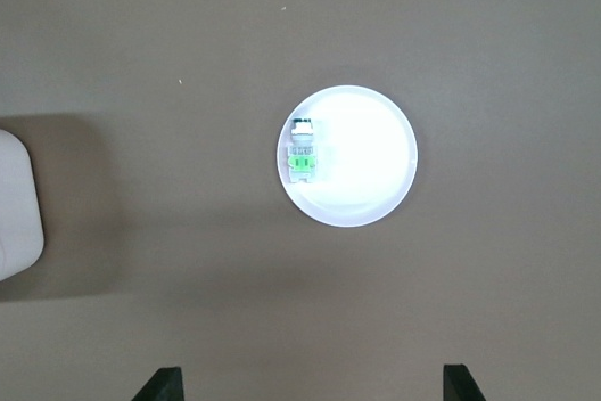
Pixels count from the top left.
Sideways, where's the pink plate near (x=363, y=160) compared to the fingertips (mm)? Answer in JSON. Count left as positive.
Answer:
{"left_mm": -43}
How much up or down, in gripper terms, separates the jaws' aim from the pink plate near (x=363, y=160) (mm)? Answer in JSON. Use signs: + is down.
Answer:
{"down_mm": -81}
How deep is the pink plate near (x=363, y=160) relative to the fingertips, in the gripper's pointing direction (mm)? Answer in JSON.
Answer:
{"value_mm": 440}
